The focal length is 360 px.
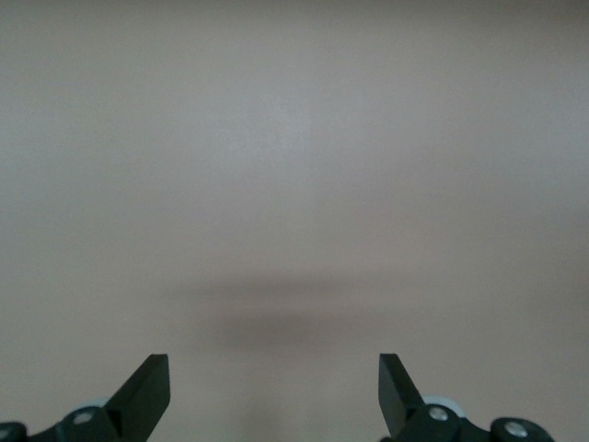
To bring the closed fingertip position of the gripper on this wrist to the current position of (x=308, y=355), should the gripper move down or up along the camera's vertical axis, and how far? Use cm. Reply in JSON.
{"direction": "down", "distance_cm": 17.8}

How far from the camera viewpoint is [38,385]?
2.121ft

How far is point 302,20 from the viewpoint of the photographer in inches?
23.42

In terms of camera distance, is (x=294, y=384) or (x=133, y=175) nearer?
(x=133, y=175)

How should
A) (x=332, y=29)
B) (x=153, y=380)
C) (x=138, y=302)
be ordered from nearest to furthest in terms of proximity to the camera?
(x=153, y=380) → (x=332, y=29) → (x=138, y=302)

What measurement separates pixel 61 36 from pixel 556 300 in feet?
3.234

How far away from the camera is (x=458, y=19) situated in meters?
0.601

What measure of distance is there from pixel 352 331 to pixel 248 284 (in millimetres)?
207

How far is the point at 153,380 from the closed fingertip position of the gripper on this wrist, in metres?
0.054

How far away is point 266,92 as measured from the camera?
60.5 cm

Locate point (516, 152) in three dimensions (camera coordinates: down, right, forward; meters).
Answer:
(-0.129, 0.389, 0.626)

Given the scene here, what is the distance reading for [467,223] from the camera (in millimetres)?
637

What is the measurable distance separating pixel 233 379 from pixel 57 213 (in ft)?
1.412

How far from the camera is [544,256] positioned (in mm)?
647

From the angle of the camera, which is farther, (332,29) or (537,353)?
(537,353)

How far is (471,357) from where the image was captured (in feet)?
2.173

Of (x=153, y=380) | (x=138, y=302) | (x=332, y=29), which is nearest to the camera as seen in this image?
(x=153, y=380)

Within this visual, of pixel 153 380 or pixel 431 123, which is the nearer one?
pixel 153 380

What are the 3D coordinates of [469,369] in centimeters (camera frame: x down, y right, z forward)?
(27.2, 32.4, 66.4)

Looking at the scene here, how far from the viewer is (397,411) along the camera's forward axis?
4.86 inches

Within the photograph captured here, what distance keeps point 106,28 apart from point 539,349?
95.8cm

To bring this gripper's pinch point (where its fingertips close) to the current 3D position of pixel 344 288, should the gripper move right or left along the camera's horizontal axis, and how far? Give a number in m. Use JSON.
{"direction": "right", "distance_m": 0.096}

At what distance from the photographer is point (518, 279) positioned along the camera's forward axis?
650 millimetres

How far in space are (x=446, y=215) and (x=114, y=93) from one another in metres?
0.612

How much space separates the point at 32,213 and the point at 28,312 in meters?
0.179

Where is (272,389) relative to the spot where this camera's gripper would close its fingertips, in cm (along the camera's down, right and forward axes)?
(24.4, -3.5, 49.5)

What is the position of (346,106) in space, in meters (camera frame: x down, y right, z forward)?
(-0.204, 0.084, 0.611)
